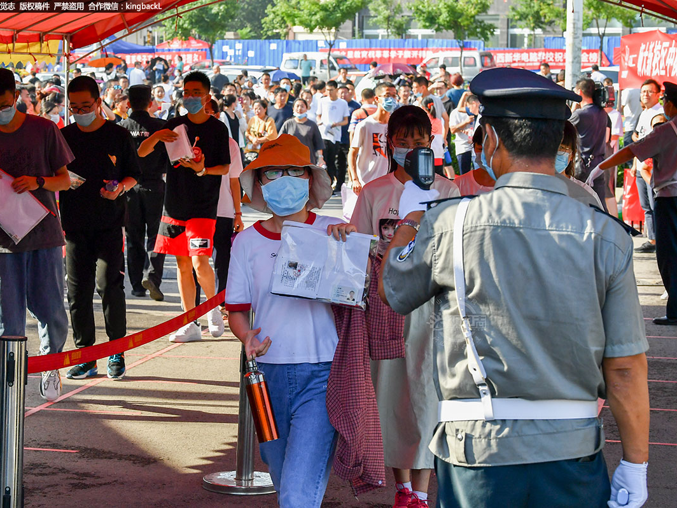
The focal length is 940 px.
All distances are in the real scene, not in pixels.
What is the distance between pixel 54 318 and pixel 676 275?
5740mm

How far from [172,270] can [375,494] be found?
7295 millimetres

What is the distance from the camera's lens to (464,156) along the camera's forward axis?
15.9 m

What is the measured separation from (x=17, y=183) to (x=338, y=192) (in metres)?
13.9

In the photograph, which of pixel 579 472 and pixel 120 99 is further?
pixel 120 99

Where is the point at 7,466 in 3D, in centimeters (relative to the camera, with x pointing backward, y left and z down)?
(-392, 139, 89)

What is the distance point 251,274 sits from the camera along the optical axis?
147 inches

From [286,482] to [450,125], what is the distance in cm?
1323

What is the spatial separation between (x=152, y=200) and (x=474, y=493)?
7697 mm

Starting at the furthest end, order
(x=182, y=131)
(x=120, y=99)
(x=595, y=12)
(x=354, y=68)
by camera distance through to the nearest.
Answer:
(x=595, y=12) > (x=354, y=68) > (x=120, y=99) > (x=182, y=131)

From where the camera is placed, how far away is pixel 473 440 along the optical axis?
2.47m

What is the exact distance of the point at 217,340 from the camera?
27.4 ft

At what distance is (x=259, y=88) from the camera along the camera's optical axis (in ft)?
102

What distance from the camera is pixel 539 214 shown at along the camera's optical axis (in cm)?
244

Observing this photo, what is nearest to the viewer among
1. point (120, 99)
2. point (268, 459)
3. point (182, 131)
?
point (268, 459)

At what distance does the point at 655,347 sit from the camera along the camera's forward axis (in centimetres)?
826

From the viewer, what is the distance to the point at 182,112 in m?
15.2

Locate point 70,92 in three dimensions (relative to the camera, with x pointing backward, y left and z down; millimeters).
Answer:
(-6555, 1883, -1135)

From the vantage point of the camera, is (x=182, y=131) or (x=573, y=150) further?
(x=182, y=131)

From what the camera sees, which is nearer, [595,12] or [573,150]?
[573,150]

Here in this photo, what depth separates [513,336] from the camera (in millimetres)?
2435

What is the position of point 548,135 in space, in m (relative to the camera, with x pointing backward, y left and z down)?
(-2.52, -0.56, -0.32)

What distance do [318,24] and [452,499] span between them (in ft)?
194
